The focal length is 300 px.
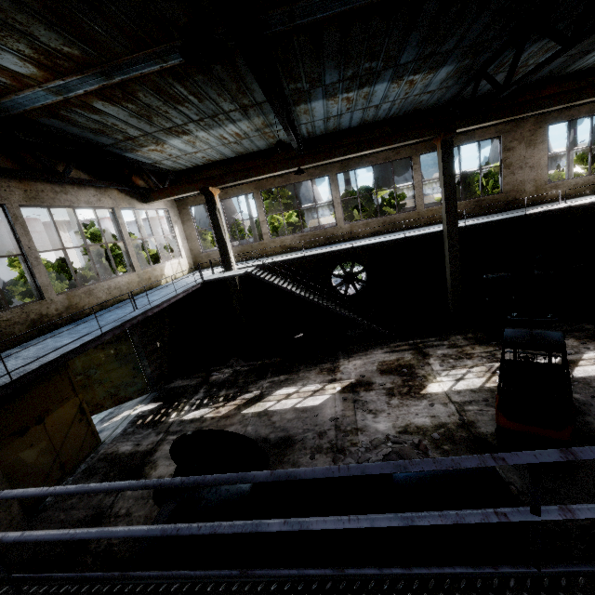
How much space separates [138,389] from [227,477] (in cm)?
1303

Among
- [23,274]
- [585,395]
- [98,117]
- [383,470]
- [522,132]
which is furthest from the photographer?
[23,274]

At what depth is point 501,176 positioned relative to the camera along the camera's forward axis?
14523 millimetres

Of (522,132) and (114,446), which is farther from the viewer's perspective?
(522,132)

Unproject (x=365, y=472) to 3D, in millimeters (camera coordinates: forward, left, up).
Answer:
(1138, -261, -670)

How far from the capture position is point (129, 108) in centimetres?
850

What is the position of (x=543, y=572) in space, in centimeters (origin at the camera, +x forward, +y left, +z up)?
(118, -97, -109)

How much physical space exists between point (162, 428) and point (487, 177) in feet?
106

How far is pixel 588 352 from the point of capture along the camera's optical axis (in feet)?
30.4

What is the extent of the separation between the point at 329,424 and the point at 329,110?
11489 millimetres

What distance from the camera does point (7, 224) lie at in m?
7.89

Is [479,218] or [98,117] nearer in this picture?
[98,117]

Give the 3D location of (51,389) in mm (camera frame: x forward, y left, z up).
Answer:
(8523, 7045, -2624)

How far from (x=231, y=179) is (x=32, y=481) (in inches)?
466

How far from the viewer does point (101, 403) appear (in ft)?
38.4

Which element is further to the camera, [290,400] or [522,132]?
[522,132]

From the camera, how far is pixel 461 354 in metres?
10.6

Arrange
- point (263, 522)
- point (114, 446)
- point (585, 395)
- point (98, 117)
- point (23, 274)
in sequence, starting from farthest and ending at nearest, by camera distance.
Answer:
point (23, 274), point (114, 446), point (98, 117), point (585, 395), point (263, 522)

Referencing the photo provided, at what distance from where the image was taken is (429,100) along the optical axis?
13.0 m

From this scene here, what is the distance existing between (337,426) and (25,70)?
10.8 m

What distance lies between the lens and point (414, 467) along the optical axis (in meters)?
1.12

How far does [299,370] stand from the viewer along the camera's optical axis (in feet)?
38.9

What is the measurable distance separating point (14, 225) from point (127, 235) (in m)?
4.38
